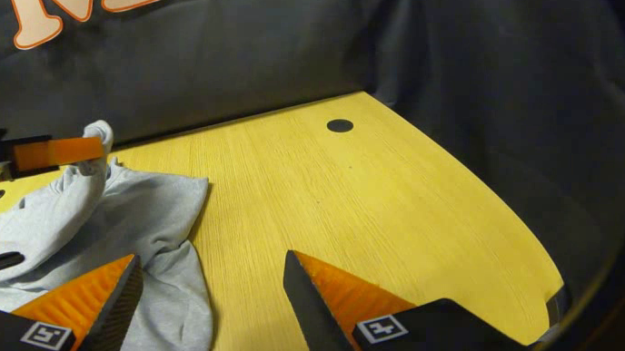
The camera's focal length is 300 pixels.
Estimate depth: the point at (192,250).
31.8 cm
Please report the distance between the lens and the point at (327,191).
41.4 cm
Along the viewing direction, how far away is the point at (255,177)?
44.9 cm
Answer this for the image: the point at (114,258) closer to the camera than the point at (425,151)? Yes or no?
Yes
how far between the point at (442,253) and the point at (255,177)
30.1 cm
How far is the point at (442,253) from me, looking through this camera?
31.2 cm
Distance of the point at (362,82) from the lens?
74.7 cm
What is the distance between the point at (114,258) and the point at (192,250), measured point to point?
9.3 cm
